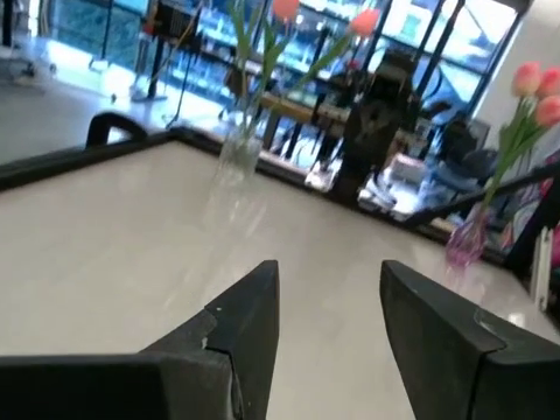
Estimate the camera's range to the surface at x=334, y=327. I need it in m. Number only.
0.381
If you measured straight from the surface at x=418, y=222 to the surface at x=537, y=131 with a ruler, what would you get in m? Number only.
0.274
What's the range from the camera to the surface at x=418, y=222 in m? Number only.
0.720
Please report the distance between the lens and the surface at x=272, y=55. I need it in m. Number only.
0.508
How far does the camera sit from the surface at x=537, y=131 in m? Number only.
0.491
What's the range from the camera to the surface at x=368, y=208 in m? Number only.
0.738
